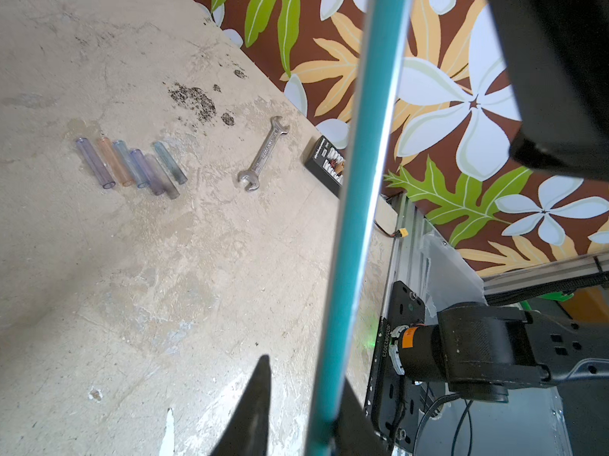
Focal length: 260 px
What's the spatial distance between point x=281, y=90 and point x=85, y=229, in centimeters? 42.0 centimeters or so.
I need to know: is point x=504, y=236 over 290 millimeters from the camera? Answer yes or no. yes
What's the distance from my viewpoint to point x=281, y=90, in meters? Estimated at 0.509 meters.
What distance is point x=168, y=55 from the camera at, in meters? I'd estimate 0.321 meters.
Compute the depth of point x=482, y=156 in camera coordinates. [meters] 0.447 meters or so.
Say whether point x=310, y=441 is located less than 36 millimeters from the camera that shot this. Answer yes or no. no
